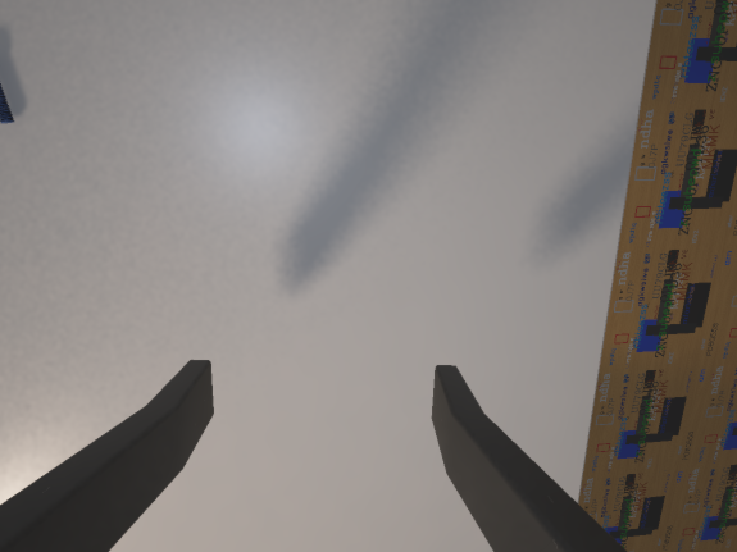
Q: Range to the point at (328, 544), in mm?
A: Approx. 212 mm
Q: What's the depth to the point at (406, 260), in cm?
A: Approx. 17.8 cm
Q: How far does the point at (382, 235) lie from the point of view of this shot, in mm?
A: Approx. 174 mm
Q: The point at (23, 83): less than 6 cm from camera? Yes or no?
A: No
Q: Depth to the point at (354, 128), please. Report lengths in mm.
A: Approx. 162 mm
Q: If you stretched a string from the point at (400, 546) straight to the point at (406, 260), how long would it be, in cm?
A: Approx. 13.6 cm
